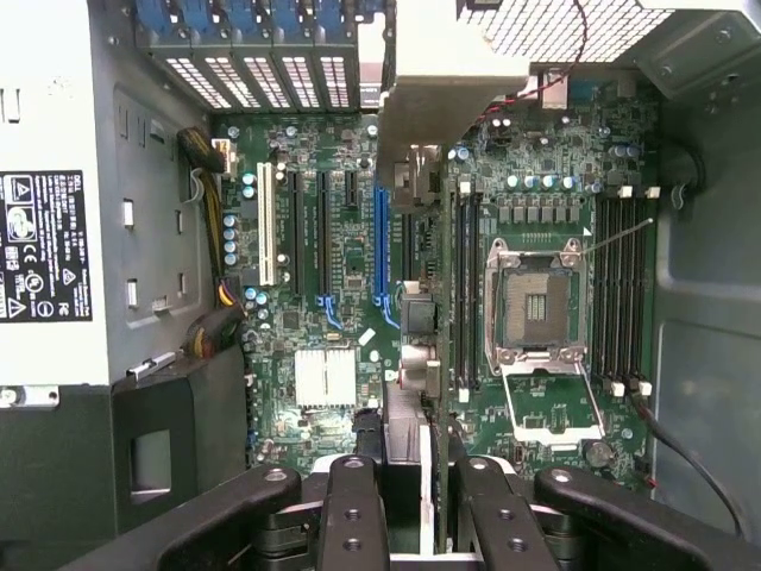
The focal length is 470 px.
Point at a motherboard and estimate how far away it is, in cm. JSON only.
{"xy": [324, 261], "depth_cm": 34.2}
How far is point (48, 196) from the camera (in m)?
0.197
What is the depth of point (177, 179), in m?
0.281
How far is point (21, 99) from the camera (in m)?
0.193
